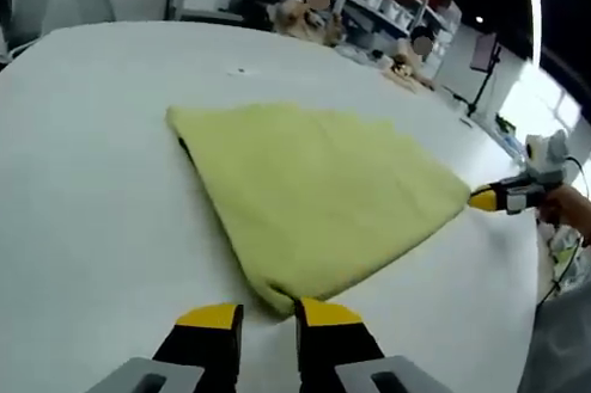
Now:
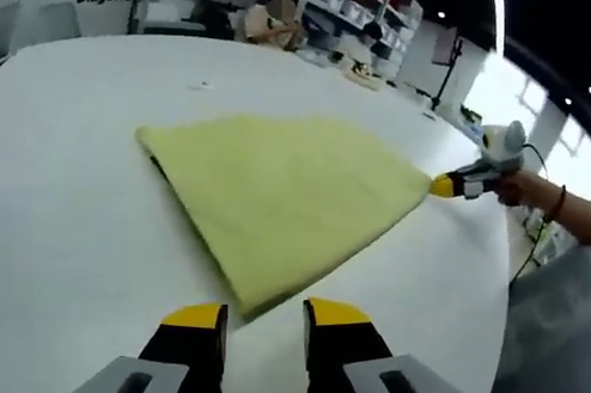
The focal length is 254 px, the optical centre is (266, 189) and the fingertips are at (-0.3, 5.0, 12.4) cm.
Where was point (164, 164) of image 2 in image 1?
[192, 148]
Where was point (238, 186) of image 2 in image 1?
[273, 179]
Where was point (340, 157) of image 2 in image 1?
[380, 157]
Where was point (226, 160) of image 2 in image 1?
[261, 150]
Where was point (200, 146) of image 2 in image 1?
[234, 132]
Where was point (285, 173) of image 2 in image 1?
[319, 170]
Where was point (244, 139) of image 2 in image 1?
[281, 129]
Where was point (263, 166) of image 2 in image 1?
[300, 160]
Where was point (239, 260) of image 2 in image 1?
[269, 260]
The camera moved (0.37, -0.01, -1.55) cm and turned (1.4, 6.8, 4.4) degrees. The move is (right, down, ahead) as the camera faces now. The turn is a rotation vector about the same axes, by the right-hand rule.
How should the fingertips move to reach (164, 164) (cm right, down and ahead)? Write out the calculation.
Same point in image 1: (192, 148)
Lens distortion: small
Corrected for the turn = (192, 148) rotated by (-1.4, -6.8, -4.4) degrees = (155, 160)
Disparity in x = 155 - 164 = -9 px, too small to triangulate
Estimated depth ≈ 21.1 cm
Right of the camera ≈ -9.0 cm
Down from the camera ≈ -2.3 cm
Offset = (right, down, depth) - fingertips = (-9.0, -2.3, 21.1) - (-0.3, 5.0, 12.4) = (-8.7, -7.3, 8.7) cm
Between the fingers? no
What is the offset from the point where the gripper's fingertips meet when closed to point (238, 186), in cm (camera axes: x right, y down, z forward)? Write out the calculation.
Same point in image 1: (273, 179)
Lens distortion: small
Corrected for the turn = (273, 179) rotated by (-1.4, -6.8, -4.4) degrees = (242, 186)
Disparity in x = 242 - 238 = 4 px, too small to triangulate
Estimated depth ≈ 21.7 cm
Right of the camera = (x - centre x) × depth / focal length = (238 - 266) × 21.7 / 254 = -2.4 cm
Down from the camera = (y - centre y) × depth / focal length = (186 - 189) × 21.7 / 254 = -0.3 cm
Offset = (right, down, depth) - fingertips = (-2.4, -0.3, 21.7) - (-0.3, 5.0, 12.4) = (-2.1, -5.3, 9.3) cm
Between the fingers? no
